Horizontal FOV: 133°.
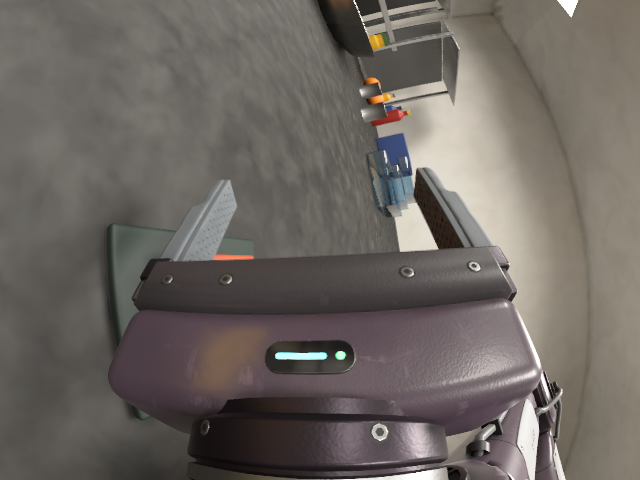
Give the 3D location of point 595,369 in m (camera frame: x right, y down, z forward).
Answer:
(3.031, 1.425, 1.677)

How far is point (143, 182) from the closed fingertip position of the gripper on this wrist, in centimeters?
12.4

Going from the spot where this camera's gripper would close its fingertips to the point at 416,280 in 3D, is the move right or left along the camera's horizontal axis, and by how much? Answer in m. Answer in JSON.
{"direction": "right", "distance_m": 0.024}

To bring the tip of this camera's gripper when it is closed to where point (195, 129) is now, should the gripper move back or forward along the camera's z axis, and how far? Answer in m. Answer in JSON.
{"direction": "forward", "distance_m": 0.055}

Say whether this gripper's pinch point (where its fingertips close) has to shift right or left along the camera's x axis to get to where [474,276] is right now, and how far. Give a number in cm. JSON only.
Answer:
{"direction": "right", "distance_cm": 4.1}

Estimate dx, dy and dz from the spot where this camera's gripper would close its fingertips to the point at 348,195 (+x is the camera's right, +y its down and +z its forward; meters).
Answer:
(0.073, -0.085, 0.552)

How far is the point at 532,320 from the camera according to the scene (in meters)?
2.23

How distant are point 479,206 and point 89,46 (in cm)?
306.5

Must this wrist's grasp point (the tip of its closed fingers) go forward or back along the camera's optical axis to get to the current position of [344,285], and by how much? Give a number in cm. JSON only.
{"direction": "back", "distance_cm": 9.1}

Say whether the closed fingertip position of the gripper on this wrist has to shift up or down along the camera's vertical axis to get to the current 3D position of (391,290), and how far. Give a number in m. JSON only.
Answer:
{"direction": "down", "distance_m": 0.045}

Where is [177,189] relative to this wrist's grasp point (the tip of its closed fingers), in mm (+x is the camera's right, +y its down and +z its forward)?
(-112, -7, 31)

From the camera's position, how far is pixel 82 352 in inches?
3.94

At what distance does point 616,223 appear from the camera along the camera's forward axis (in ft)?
4.68

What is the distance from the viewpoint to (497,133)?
248.6cm

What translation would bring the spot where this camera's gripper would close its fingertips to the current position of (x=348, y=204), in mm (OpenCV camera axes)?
(71, -58, 535)

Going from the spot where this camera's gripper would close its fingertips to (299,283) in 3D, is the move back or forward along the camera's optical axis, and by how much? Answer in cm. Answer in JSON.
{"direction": "back", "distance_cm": 8.9}

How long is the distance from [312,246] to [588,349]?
363.1 centimetres

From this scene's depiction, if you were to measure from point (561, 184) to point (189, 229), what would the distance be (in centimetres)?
347.9

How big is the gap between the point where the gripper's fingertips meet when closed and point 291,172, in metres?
0.25

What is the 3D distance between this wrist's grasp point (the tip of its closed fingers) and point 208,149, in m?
0.14
